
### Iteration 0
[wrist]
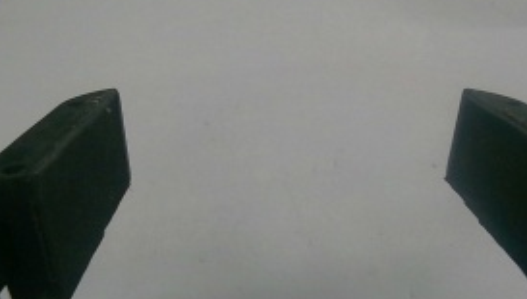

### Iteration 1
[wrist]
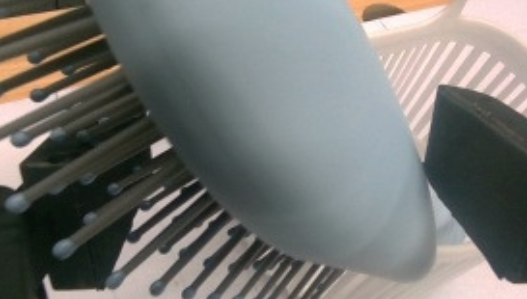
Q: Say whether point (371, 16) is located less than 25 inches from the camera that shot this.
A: Yep.
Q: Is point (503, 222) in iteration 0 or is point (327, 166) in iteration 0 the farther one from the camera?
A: Point (327, 166) in iteration 0.
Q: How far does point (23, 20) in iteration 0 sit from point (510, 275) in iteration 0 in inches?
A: ~12.2 inches.
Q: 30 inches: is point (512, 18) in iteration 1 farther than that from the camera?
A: Nope.
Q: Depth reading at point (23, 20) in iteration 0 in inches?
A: ~11.0 inches.
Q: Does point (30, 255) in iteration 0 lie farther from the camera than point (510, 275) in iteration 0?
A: Nope.
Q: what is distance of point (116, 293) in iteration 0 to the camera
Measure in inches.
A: ~5.4 inches.
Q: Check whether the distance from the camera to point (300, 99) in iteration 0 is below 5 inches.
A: Nope.
